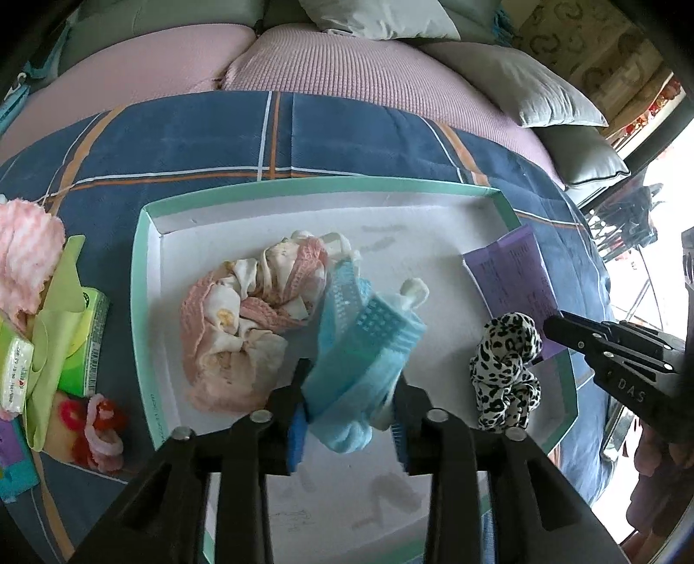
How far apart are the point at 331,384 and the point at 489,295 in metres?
0.157

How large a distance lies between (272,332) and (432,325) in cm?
10.6

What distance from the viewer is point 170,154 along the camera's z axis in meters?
0.162

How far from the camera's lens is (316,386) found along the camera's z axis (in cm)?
9.0

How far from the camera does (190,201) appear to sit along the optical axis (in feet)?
0.420

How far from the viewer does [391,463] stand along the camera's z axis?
135 millimetres

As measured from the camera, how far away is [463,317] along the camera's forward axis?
0.181m

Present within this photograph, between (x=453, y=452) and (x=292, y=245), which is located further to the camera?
(x=292, y=245)

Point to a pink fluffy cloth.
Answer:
(24, 256)

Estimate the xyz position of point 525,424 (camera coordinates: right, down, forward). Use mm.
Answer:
(126, 89, 141)

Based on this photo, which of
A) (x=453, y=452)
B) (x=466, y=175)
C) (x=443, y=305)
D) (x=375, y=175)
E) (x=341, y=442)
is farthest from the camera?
(x=466, y=175)

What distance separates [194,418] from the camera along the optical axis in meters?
0.115

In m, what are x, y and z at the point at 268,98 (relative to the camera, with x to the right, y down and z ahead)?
(-0.084, -0.216, 0.218)

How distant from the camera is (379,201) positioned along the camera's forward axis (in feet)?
0.616

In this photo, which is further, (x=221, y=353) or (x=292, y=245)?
(x=292, y=245)

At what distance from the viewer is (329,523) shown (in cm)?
11.3

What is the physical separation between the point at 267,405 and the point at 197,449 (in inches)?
1.21

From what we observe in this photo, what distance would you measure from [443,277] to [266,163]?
0.529 ft
